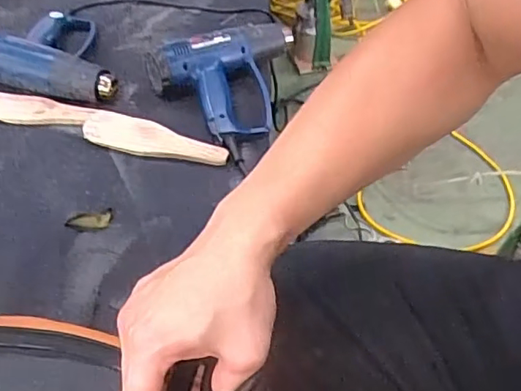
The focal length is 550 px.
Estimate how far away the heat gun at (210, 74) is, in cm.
85.3
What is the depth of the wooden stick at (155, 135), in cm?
78.6
